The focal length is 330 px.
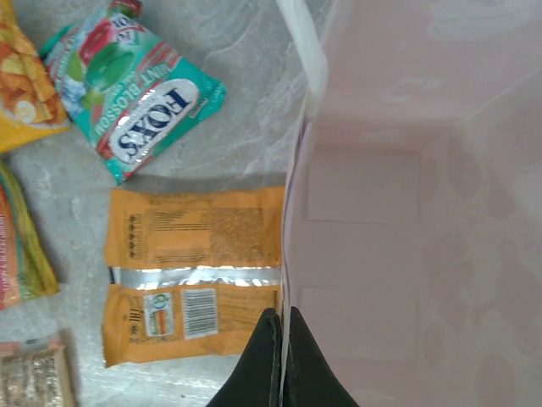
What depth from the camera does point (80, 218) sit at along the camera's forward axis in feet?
1.040

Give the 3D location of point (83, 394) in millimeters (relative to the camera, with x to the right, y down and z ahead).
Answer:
(-182, 182, 312)

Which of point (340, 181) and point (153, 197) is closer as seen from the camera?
point (153, 197)

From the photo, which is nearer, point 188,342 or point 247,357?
point 247,357

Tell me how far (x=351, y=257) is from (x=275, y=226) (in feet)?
0.248

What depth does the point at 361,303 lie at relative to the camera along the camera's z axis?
0.297m

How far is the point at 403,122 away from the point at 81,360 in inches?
14.24

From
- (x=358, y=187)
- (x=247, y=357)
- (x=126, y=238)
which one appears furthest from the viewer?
(x=358, y=187)

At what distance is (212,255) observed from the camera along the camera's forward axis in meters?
0.286

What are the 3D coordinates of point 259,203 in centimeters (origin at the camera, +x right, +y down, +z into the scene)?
(-1.3, 0.0, 28.8)

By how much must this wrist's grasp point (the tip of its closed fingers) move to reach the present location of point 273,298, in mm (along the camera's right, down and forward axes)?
(-3, 50, 203)

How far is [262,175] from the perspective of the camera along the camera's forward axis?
12.75 inches

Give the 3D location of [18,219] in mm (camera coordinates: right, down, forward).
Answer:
(-235, 14, 300)

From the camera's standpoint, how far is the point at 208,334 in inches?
11.74

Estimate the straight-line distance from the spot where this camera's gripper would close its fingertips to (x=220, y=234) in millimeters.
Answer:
198

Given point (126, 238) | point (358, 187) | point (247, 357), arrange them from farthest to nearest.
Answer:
point (358, 187)
point (126, 238)
point (247, 357)

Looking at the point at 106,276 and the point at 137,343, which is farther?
the point at 106,276

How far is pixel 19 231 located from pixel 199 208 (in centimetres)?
16.9

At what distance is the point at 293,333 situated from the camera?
0.074 m

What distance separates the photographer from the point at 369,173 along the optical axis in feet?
1.005

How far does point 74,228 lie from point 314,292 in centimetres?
23.6

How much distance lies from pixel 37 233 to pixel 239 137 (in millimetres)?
214

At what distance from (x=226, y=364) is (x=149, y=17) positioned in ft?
1.140

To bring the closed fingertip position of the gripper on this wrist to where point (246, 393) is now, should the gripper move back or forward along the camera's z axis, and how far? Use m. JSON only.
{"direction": "back", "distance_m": 0.040}

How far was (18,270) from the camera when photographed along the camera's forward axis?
0.954ft

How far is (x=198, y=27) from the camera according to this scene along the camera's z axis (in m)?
0.326

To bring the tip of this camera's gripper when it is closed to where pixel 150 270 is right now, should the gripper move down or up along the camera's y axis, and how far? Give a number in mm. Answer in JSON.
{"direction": "down", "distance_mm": 22}
